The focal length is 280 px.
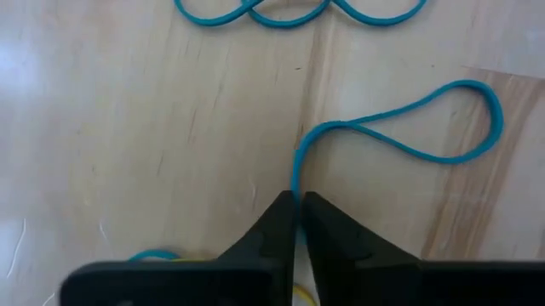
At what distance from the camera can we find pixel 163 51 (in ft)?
0.32

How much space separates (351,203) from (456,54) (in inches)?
2.42

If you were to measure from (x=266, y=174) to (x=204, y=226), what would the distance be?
0.100ft

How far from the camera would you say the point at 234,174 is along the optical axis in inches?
3.93

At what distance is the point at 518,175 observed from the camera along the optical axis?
0.308ft

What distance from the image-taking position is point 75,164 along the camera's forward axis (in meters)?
0.10

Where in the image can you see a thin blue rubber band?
(409, 127)

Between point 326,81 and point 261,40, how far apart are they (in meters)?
0.03

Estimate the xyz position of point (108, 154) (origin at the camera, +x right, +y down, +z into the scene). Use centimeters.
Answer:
(-6.2, 0.0, 10.2)

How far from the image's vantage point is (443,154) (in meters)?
0.10

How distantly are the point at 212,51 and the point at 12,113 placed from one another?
8.0 centimetres

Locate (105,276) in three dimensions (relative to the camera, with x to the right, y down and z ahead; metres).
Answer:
(-0.022, 0.015, 0.035)

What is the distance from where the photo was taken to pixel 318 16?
9.3 cm

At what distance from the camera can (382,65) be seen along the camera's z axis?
0.09m

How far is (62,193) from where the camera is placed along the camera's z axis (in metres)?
0.10
